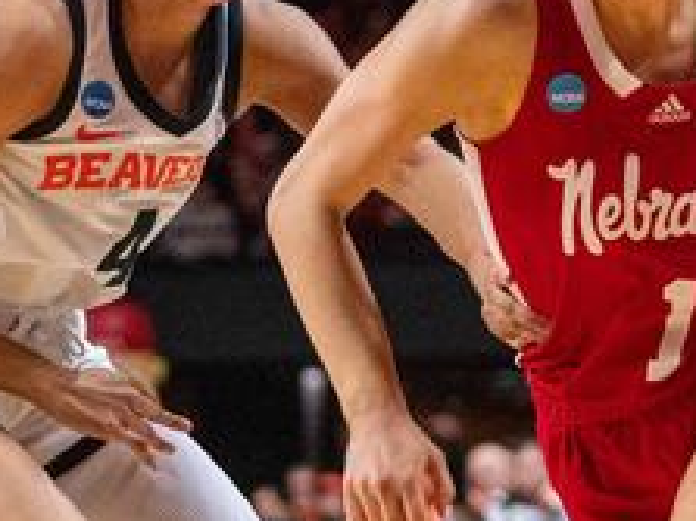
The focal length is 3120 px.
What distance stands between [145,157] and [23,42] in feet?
0.90

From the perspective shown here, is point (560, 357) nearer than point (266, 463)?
Yes

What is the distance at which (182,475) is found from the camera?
180 inches

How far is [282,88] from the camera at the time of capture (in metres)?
4.78

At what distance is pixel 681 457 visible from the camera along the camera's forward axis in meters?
4.46

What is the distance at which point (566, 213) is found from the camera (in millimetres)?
4367

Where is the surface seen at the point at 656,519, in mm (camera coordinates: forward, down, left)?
(4493, 374, -445)

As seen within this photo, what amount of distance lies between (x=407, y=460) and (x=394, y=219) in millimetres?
14613

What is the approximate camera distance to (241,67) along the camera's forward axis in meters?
4.70

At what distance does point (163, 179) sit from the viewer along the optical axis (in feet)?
15.2

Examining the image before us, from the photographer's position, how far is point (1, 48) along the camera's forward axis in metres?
4.40

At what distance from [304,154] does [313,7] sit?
16.0 meters

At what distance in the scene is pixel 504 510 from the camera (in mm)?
12661

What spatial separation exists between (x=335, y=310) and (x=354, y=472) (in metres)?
0.30

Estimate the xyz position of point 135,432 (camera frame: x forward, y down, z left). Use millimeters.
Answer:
(4450, 244, 301)

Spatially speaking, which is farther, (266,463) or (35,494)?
(266,463)

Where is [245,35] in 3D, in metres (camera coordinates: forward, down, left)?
(4.71, -0.34, 0.15)

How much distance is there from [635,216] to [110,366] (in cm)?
85

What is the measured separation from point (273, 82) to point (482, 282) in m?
0.47

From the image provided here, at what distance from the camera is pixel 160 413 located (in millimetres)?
4480
